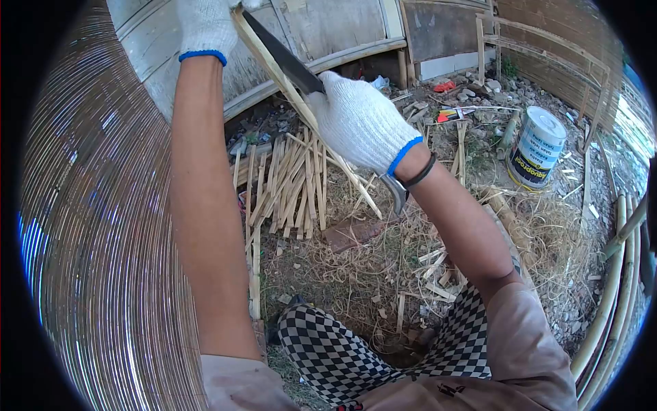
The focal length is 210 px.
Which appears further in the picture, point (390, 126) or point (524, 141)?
point (524, 141)

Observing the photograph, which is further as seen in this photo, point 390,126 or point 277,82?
point 277,82

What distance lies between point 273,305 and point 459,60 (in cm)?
280.9

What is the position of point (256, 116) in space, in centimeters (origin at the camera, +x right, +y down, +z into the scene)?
(-103.0, -104.1, 220.5)

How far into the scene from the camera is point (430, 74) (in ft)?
5.506

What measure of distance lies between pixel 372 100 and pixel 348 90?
2.6 cm

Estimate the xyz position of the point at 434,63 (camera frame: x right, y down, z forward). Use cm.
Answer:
(93.6, -142.1, 163.4)

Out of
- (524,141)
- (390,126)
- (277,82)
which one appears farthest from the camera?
(524,141)

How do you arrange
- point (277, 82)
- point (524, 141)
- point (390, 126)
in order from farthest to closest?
1. point (524, 141)
2. point (277, 82)
3. point (390, 126)

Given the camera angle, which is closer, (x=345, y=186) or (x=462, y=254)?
(x=462, y=254)

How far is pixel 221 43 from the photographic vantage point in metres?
0.133

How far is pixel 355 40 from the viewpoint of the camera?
1.192m

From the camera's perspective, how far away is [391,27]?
3.899 ft

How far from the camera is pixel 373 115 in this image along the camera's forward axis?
0.597 feet

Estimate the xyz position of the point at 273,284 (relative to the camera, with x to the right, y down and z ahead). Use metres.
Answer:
(-0.304, 0.352, 0.840)

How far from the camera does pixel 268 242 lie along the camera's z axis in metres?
0.984

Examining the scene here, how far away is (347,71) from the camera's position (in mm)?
2169

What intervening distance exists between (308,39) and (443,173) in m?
1.375

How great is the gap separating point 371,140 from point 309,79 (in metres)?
0.124

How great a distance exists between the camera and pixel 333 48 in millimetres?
1171

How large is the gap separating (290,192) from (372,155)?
3.125 ft

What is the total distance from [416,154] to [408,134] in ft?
0.069

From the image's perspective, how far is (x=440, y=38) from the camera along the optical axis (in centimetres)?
140.6
